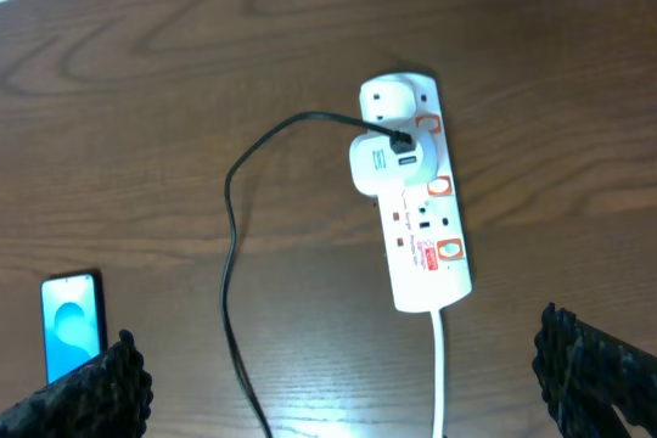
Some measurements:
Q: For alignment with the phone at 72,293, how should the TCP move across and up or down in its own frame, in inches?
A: 11.0 in to the left and 7.1 in down
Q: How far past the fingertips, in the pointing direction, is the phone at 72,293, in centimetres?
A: 27.9 cm
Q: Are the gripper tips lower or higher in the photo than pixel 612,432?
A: higher
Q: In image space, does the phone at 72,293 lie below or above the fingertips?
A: above
